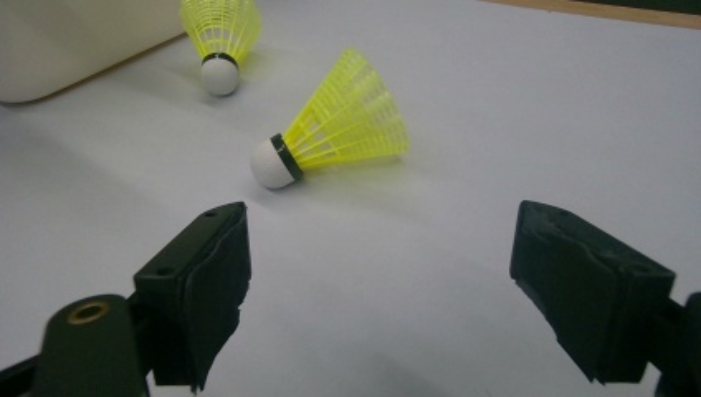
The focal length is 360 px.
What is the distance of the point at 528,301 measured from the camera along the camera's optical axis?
0.489 ft

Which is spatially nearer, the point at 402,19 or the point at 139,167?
the point at 139,167

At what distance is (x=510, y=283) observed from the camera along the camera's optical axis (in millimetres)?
155

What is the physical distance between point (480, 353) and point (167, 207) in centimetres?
17.1

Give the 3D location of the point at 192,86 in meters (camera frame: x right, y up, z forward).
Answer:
(-0.127, 0.090, 0.288)

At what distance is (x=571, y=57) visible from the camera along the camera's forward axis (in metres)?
0.29

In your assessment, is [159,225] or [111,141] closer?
[159,225]

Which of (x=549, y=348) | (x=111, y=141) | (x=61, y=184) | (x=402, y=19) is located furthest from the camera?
(x=402, y=19)

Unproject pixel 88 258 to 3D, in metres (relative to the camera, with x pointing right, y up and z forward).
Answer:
(-0.130, -0.030, 0.177)

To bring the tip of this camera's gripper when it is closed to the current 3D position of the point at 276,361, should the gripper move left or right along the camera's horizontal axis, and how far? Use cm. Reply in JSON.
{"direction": "left", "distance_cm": 3.7}

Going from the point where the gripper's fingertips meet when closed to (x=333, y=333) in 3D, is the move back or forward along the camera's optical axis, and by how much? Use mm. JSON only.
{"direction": "forward", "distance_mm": 32}

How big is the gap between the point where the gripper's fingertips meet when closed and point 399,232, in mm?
68

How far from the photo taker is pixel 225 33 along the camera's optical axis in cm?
27.3

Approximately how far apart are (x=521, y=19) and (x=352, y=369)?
0.36 metres

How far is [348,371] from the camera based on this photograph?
0.441ft

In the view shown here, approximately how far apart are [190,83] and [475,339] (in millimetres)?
278

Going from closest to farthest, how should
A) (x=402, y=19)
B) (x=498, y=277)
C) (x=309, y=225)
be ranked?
(x=498, y=277) < (x=309, y=225) < (x=402, y=19)

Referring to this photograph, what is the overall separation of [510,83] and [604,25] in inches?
5.80

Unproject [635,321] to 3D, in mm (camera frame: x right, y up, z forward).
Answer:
(53, -23, 66)

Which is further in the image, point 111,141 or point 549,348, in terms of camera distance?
point 111,141

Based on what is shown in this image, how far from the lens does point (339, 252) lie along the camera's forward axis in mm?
172

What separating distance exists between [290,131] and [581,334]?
0.514 ft

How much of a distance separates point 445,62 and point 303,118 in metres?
0.16

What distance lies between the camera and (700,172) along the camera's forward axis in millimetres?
193

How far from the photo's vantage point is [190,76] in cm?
30.0

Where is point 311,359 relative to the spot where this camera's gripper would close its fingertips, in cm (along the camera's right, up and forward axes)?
(-2.4, -5.6, 2.6)

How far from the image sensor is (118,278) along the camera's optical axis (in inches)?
6.63
